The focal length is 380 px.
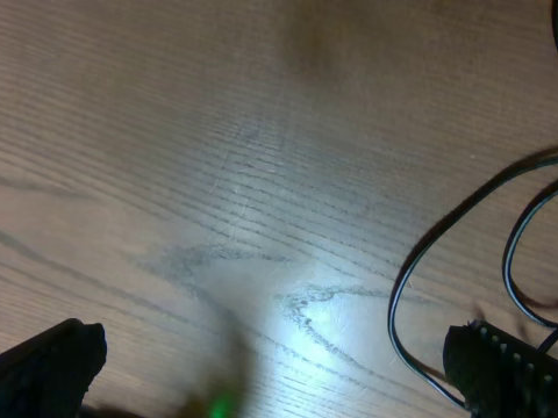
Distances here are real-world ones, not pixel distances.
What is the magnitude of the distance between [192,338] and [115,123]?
16.8 centimetres

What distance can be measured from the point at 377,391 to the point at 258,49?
255mm

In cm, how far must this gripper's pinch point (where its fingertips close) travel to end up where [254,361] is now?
21.4

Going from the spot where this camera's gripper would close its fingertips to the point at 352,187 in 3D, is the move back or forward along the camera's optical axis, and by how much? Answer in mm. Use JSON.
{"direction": "forward", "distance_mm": 142}

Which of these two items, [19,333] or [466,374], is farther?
[19,333]

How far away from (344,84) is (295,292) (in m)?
0.142

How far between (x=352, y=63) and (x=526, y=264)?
0.166 metres

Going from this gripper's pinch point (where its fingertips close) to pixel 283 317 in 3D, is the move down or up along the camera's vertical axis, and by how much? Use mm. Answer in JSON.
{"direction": "down", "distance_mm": 45}

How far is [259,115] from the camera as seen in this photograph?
23.1 centimetres

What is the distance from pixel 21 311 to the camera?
30.8 cm

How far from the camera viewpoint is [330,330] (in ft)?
0.895

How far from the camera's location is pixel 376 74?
21.5 cm

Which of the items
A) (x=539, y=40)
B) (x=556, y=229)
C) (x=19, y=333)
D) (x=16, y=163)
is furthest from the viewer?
(x=19, y=333)

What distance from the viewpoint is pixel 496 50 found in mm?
203

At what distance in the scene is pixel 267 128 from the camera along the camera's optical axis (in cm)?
23.3

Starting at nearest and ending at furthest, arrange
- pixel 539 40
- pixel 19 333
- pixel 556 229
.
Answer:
pixel 539 40
pixel 556 229
pixel 19 333

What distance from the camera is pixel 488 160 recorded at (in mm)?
221

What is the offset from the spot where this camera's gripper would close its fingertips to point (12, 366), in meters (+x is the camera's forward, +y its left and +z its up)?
(-0.029, 0.046, 0.006)

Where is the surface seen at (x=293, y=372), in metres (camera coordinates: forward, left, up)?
(0.289, -0.011, -0.125)

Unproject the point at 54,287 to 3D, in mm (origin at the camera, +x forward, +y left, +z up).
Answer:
(296, 178, -62)

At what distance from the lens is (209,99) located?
9.16 inches

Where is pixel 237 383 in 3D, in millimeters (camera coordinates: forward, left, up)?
(300, 33, -140)

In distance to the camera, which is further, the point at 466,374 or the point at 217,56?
the point at 217,56

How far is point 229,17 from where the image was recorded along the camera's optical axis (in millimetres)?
216

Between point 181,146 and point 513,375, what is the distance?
21.7cm

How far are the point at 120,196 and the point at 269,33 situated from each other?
0.147 meters

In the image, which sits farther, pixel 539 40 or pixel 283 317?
pixel 283 317
